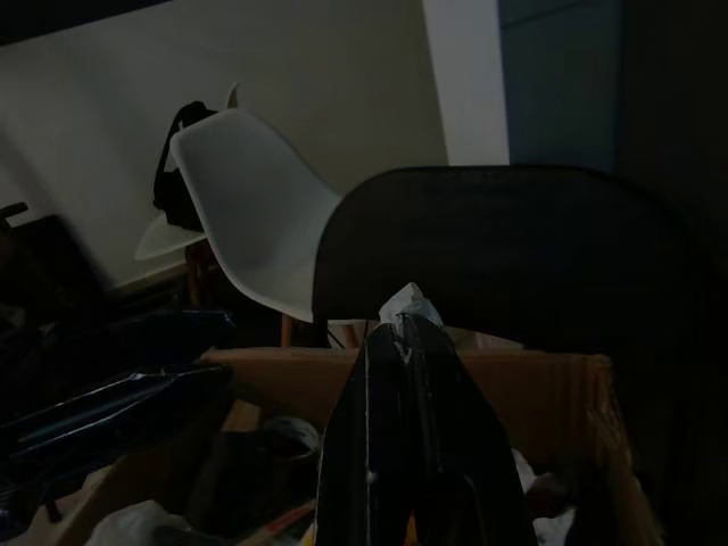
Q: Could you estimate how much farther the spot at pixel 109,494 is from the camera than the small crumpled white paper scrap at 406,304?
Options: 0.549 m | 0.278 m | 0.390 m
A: 0.278 m
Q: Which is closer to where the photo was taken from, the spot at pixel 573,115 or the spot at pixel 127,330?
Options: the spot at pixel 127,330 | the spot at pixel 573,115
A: the spot at pixel 127,330
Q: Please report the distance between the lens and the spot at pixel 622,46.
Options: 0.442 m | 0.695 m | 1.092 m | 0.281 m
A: 0.442 m
